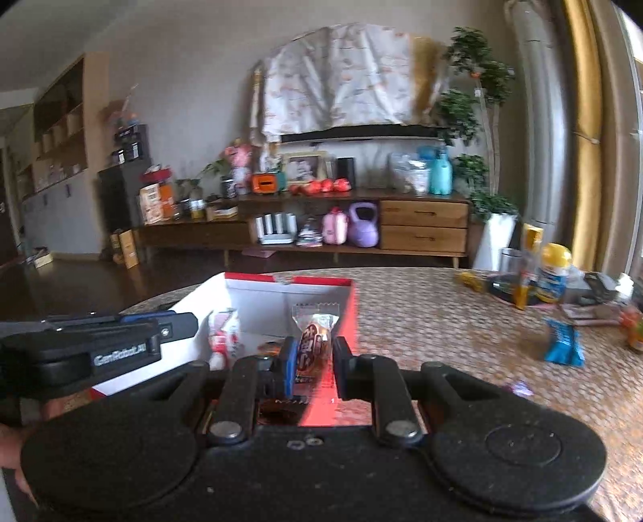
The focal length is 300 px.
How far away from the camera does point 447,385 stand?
7.8 cm

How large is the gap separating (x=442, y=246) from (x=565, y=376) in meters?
1.378

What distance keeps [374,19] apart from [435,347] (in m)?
1.959

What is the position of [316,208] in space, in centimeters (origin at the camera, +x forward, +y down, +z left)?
(192.6, -42.2, 0.2)

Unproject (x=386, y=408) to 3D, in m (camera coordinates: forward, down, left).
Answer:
(0.063, 0.032, -0.016)

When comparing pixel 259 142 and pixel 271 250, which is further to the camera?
pixel 271 250

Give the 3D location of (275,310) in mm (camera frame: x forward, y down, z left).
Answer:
(441, 56, 61)

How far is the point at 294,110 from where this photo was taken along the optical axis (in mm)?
1754

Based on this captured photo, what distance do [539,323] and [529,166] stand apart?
1.397m

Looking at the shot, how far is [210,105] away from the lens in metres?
1.931

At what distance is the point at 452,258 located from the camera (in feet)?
5.378

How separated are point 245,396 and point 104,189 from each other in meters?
2.918

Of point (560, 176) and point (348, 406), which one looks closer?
point (348, 406)

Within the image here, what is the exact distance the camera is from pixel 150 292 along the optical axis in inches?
69.73

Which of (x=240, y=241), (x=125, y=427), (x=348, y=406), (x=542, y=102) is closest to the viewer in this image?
(x=125, y=427)

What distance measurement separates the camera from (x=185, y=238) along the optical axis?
6.837 ft

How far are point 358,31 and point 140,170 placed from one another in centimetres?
203.0

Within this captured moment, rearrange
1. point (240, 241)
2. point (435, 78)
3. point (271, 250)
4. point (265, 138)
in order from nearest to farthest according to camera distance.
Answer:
point (435, 78) < point (265, 138) < point (240, 241) < point (271, 250)

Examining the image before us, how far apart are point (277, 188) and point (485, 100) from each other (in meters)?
1.404

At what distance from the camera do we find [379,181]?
6.154ft

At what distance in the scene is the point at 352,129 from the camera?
1710 millimetres

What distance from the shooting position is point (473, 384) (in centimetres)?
7.8

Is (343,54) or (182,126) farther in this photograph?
(182,126)
